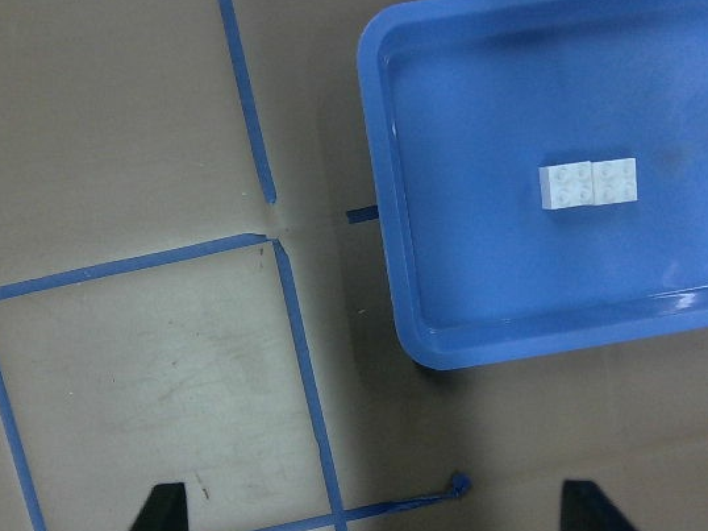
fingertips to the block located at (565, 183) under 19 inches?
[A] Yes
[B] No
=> [A] Yes
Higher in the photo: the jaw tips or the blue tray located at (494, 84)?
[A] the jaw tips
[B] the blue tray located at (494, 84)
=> [B] the blue tray located at (494, 84)
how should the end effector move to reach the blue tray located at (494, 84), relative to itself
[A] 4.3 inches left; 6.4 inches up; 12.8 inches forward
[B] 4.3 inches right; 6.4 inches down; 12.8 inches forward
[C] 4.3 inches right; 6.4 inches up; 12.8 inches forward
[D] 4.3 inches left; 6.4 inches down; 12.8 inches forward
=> [C] 4.3 inches right; 6.4 inches up; 12.8 inches forward
